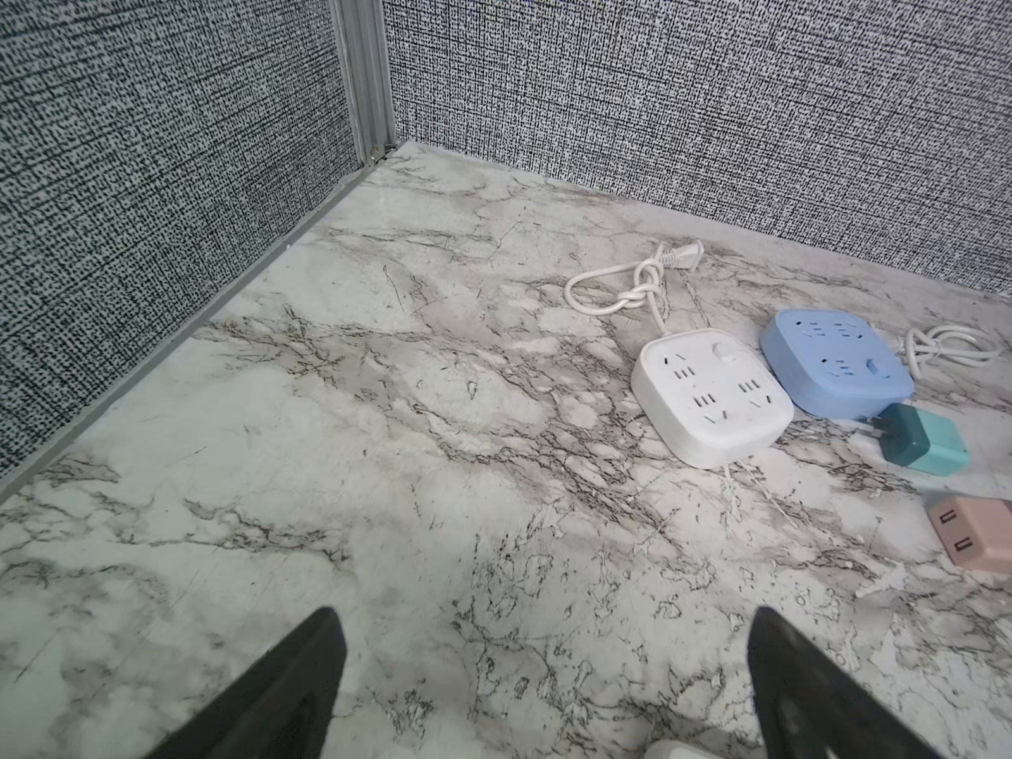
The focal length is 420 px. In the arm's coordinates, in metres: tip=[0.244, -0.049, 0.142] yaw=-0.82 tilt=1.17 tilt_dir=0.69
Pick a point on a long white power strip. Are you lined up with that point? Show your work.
Long white power strip: at (715, 401)
Spot straight below the gripper: (494, 709)
Offset right in the picture ~ 0.144 m
Offset up in the picture ~ 0.165 m
Picture right, in the arm's axes = (cos(yaw), sin(yaw)) = (cos(-0.82), sin(-0.82)) = (0.682, -0.731)
Picture up, in the arm's axes = (-sin(yaw), cos(yaw)) = (0.731, 0.682)
Move = offset right * picture right + offset up * picture up = 0.144 * (0.682, -0.731) + 0.165 * (0.731, 0.682) = (0.219, 0.007) m
New position = tip + move = (0.244, -0.049) + (0.219, 0.007) = (0.463, -0.042) m
Distance to move = sqrt(0.219**2 + 0.007**2) = 0.219 m
Lined up (within 0.02 m)? 0.219 >= 0.02, so no
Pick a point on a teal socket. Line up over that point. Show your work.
Teal socket: at (921, 438)
Spot straight below the gripper: (494, 709)
Offset right in the picture ~ 0.303 m
Offset up in the picture ~ 0.151 m
Picture right, in the arm's axes = (cos(yaw), sin(yaw)) = (cos(-0.82), sin(-0.82)) = (0.682, -0.731)
Picture up, in the arm's axes = (-sin(yaw), cos(yaw)) = (0.731, 0.682)
Move = offset right * picture right + offset up * picture up = 0.303 * (0.682, -0.731) + 0.151 * (0.731, 0.682) = (0.317, -0.119) m
New position = tip + move = (0.244, -0.049) + (0.317, -0.119) = (0.561, -0.168) m
Distance to move = sqrt(0.317**2 + (-0.119)**2) = 0.339 m
Lined up to begin with (within 0.02 m)? 0.339 >= 0.02, so no
